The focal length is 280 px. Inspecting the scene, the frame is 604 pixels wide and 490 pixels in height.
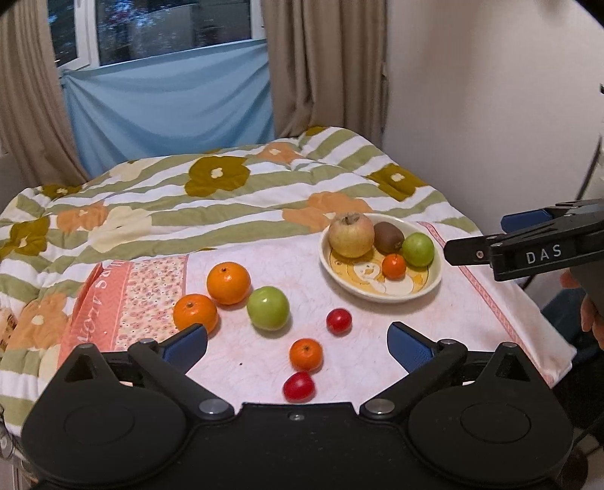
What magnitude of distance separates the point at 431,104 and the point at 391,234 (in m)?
0.999

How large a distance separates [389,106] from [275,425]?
5.343 feet

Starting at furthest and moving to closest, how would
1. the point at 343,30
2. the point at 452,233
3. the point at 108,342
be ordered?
the point at 343,30, the point at 452,233, the point at 108,342

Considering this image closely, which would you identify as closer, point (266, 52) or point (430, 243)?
point (430, 243)

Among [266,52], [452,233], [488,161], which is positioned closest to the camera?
[452,233]

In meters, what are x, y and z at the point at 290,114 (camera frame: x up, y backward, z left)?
(0.736, -1.267, 0.031)

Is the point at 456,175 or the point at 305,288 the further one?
the point at 456,175

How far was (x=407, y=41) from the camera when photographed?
38.16 inches

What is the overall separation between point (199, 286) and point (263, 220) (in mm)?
445

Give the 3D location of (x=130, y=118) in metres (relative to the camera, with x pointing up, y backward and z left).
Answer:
(0.767, -1.175, 0.889)

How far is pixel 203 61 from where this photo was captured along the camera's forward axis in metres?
1.123

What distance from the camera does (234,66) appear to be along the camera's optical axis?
1.191 metres

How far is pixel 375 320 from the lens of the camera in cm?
35.7

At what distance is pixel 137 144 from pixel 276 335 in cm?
146.1

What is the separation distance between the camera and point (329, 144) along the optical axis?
1.178 m

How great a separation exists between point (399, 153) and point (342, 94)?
1.455 feet

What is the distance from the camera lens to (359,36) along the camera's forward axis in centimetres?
106.5

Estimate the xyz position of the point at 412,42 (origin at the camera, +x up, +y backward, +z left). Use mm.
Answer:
(1040, -946, -550)

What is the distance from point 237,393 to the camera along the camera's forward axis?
28.4 cm

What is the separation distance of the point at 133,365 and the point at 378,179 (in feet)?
3.610

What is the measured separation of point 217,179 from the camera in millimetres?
969

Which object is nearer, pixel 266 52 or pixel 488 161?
pixel 488 161

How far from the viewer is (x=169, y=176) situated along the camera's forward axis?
3.328ft
